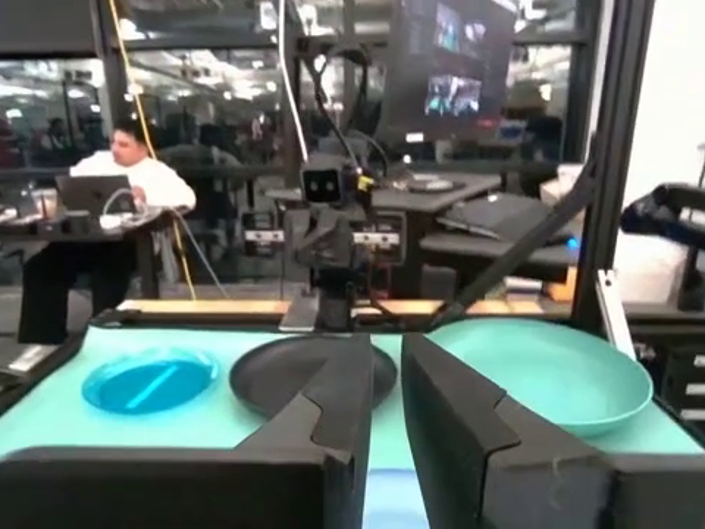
From the camera, how far is point x=554, y=146? Answer in meters. Round it. Just the number.
=> 3.6
What depth would a depth sensor at the camera report for point x=56, y=278? Answer in meters. Round it. Just the number.
=> 2.3
Find the distance between point x=106, y=56 and the camera. Answer in meters. Round it. Just the number.
=> 3.3
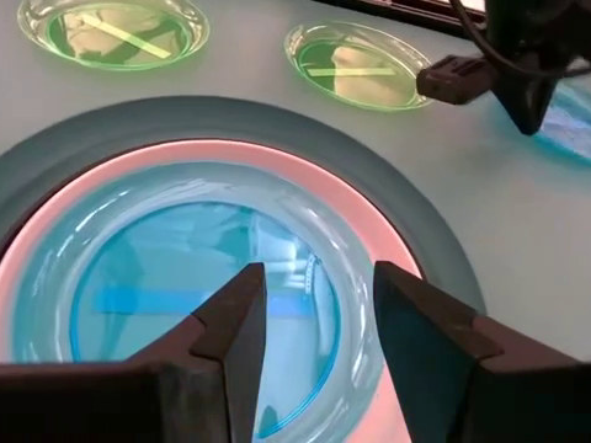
From the camera, how far is point x=196, y=63? Answer in meters. Round it. Just the number.
=> 0.3
What depth would a depth sensor at the camera report for point x=270, y=86? Answer in meters. Round it. Just the number.
=> 0.3
Find the distance between point x=528, y=147 and the camera. Answer in meters. Round it. Just the number.
=> 0.4
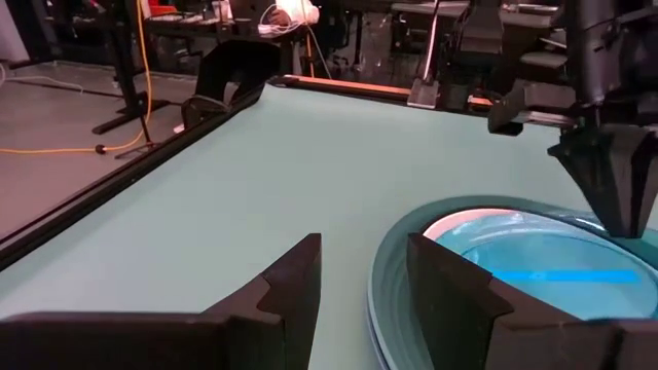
From the camera, how far is point x=186, y=61? Answer in meters. Round it. Just the number.
=> 3.5
What depth would a depth sensor at the camera report for point x=147, y=210? Answer in meters. Round it. Just the number.
=> 0.4
Find the distance between point x=333, y=106 and the camera. Answer in meters. Round it. Just the number.
=> 0.6
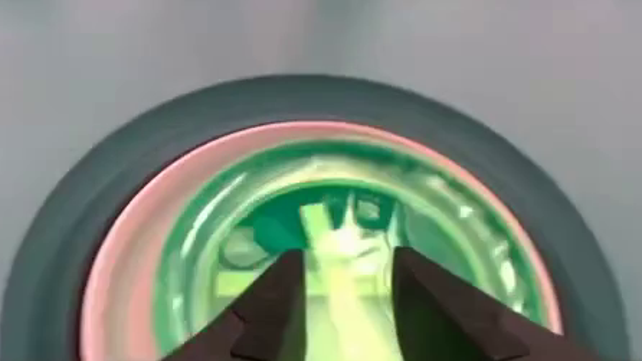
From the camera, how far is point x=128, y=62? Answer in meters. Round it. Just the number.
=> 0.3
What depth would a depth sensor at the camera report for point x=288, y=235? Answer in meters. Round it. Just the number.
=> 0.2
Find the distance between point x=526, y=79 and the camera. Answer in meters. Round it. Just the number.
=> 0.4
